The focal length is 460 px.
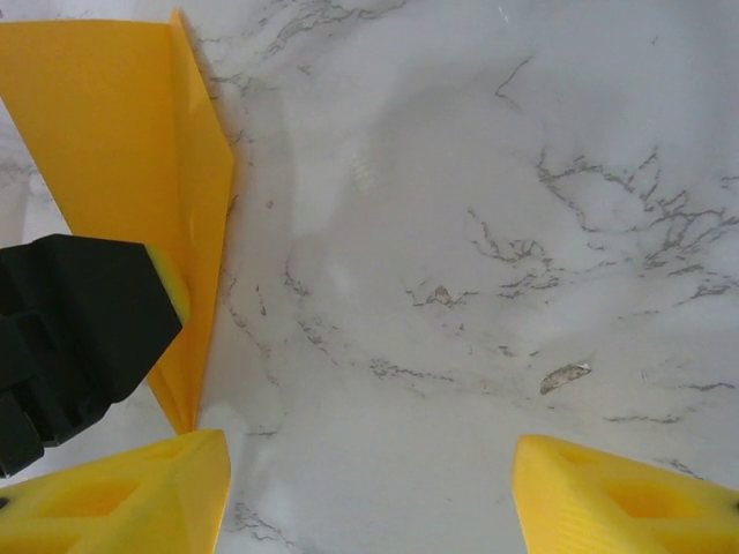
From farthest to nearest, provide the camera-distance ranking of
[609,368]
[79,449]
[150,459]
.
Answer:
[79,449] > [609,368] > [150,459]

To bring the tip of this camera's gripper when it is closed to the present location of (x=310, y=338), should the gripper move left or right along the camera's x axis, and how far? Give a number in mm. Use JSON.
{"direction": "left", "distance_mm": 23}

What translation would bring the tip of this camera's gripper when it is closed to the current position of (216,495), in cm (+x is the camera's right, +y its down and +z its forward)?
(-3.0, 0.6, -0.5)

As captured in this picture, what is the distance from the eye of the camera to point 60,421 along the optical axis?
0.459 feet

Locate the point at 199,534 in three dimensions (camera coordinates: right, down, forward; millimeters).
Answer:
(-30, 45, 80)

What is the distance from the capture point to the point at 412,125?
0.503 ft

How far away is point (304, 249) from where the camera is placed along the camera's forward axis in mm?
177

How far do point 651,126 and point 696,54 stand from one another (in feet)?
0.06

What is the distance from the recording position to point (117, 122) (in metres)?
0.20

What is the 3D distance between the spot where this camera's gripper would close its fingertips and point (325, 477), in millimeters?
85

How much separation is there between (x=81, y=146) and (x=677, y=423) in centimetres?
23.6

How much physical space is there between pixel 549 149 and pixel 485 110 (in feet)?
0.08

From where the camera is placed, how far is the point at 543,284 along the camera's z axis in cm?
12.9

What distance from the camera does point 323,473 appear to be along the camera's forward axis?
168 mm

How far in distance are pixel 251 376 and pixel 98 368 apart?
0.188ft

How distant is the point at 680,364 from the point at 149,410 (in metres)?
0.22

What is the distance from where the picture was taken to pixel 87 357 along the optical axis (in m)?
0.15

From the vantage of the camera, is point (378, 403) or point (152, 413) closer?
point (378, 403)

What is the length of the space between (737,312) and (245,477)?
7.03 inches

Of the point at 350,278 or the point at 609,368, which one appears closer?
the point at 609,368

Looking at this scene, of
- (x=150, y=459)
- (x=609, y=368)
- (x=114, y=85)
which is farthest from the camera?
(x=114, y=85)

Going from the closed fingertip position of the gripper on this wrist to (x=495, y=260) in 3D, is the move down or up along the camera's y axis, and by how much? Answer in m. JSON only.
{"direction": "up", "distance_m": 0.042}

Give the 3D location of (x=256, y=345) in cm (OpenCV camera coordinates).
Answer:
(-4.7, 2.7, 18.9)

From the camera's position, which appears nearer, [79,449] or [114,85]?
[114,85]

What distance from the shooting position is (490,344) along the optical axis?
0.449 ft

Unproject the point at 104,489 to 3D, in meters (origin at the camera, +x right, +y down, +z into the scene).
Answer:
(-0.042, 0.033, 0.071)

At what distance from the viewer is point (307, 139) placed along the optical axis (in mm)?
178
